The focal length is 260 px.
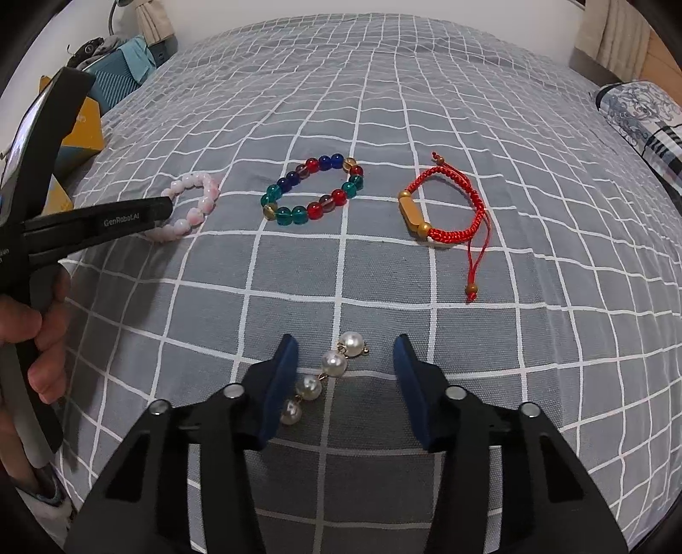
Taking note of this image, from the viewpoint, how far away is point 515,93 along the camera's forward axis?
0.35m

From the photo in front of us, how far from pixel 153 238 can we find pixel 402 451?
8.15 inches

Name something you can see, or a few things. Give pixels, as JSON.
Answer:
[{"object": "red cord bracelet", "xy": [443, 209]}, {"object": "multicoloured bead bracelet", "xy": [313, 190]}, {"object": "pearl strand", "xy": [327, 371]}]

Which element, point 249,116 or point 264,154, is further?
point 249,116

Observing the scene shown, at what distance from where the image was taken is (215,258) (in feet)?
0.47

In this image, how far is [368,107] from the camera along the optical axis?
24.2 centimetres

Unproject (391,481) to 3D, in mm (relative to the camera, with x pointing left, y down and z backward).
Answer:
(-18, 86, -85)

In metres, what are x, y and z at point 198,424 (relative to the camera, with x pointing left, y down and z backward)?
(0.045, 0.044, -0.060)

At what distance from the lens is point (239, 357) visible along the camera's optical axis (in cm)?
11.6

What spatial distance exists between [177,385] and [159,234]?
0.11 metres

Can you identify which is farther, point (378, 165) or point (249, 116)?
point (249, 116)

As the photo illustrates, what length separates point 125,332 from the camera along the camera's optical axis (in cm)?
12.3

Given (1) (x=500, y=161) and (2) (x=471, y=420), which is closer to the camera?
(2) (x=471, y=420)

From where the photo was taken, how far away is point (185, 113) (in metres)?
0.28

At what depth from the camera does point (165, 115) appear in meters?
0.31

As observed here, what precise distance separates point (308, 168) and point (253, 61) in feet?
1.90

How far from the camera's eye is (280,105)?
0.844 ft

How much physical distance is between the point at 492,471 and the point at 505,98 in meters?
0.52
